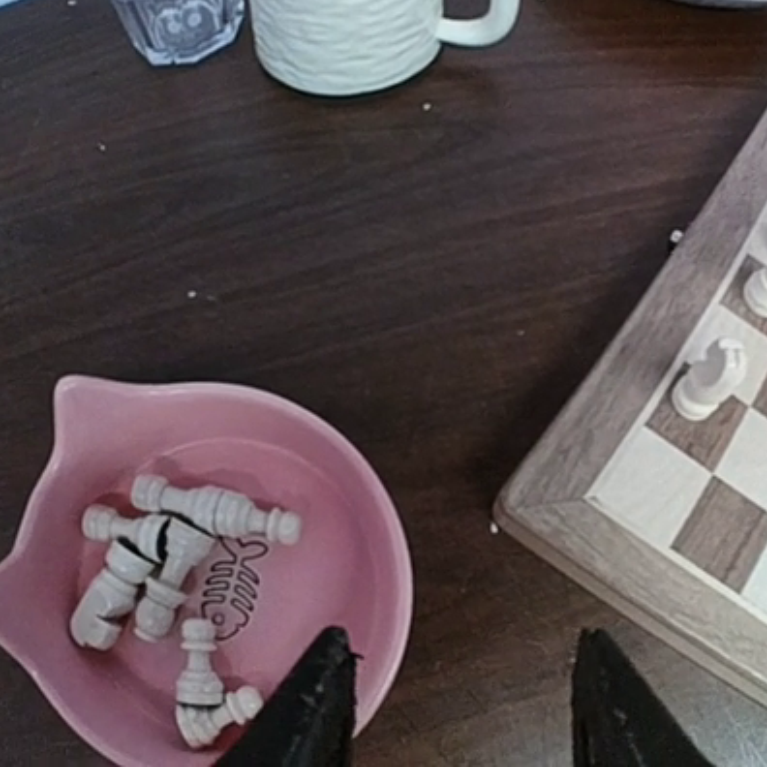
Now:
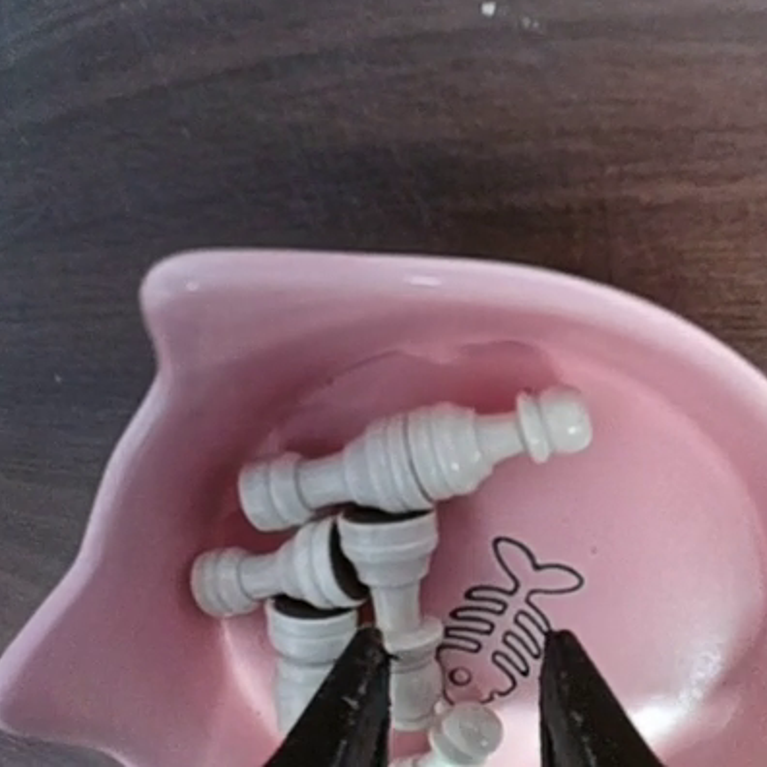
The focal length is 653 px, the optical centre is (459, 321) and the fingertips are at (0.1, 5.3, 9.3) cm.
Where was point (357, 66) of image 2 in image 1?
[131, 331]
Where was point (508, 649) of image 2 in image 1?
[239, 596]
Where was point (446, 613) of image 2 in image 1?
[203, 582]
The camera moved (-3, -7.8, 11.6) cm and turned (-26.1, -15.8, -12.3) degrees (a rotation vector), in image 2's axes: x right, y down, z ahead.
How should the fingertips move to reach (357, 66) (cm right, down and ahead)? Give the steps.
Same point in image 1: (131, 331)
Lens distortion: too large to triangulate
Estimated depth ≈ 12.7 cm
Right of the camera ≈ -2.1 cm
Down from the camera ≈ -5.3 cm
From the fingertips = (right, down, depth) - fingertips = (-2.1, -5.3, 12.7) - (0.1, 5.3, 9.3) = (-2.2, -10.6, 3.4) cm
If I closed now, would that point be between the fingertips? no
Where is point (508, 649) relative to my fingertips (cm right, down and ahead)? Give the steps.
Same point in image 1: (239, 596)
Lens distortion: large, but it has little effect on this depth
Corrected for the turn = (239, 596) rotated by (26.1, 15.8, 12.3) degrees = (419, 250)
Parallax in y = 250 - 649 = -399 px
Pixels from centre = 250 - 321 = -71 px
Depth = (focal length * move down - pixels from centre * move ahead) / parallax = (653 * (-7.8) - (-71) * 11.6) / (-399) = (-5093.4 - (-823.6)) / (-399) = -4269.8 / (-399) = 10.7 cm
Right of the camera ≈ 0.9 cm
Down from the camera ≈ 5.9 cm
From the fingertips = (right, down, depth) - fingertips = (0.9, 5.9, 10.7) - (0.1, 5.3, 9.3) = (0.8, 0.6, 1.4) cm
If I closed now, would that point be between the fingertips? maybe
